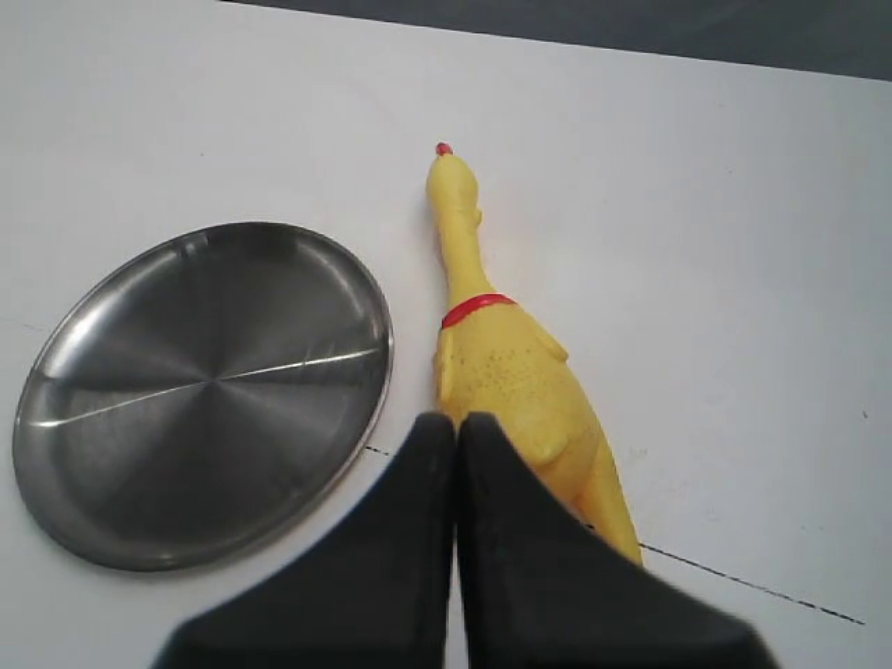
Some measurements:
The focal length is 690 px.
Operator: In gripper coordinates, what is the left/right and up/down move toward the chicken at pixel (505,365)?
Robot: It's 0.034 m to the right and 0.088 m down.
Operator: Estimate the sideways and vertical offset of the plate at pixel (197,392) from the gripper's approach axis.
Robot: The sideways and vertical offset from the gripper's axis to the plate at pixel (197,392) is 0.169 m to the left and 0.148 m down.
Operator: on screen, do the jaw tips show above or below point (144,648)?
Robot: In the frame, the jaw tips are above point (144,648).
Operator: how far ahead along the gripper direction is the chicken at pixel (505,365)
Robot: 0.239 m forward.
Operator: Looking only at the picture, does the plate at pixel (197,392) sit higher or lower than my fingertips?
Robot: In the picture, the plate at pixel (197,392) appears higher than the fingertips.
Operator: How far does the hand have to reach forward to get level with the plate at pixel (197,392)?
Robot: Approx. 0.327 m.
